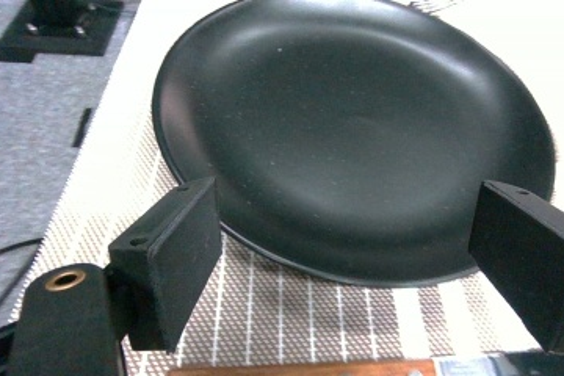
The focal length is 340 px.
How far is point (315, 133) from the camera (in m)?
0.192
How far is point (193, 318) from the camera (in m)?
0.136
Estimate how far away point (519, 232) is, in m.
0.082
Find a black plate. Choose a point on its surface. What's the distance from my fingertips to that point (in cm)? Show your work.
Where the fingertips would meet: pixel (343, 210), depth ~ 11.4 cm
Black plate: pixel (348, 113), depth ~ 20.4 cm
Ahead = object depth - fingertip depth = 20.4 - 11.4 = 9.0 cm
Right of the fingertips ~ 1.0 cm
Down from the fingertips ~ -5.2 cm
Straight-line distance = sqrt(ahead**2 + right**2 + down**2) = sqrt(9.0**2 + 1.0**2 + (-5.2)**2) = 10.4 cm
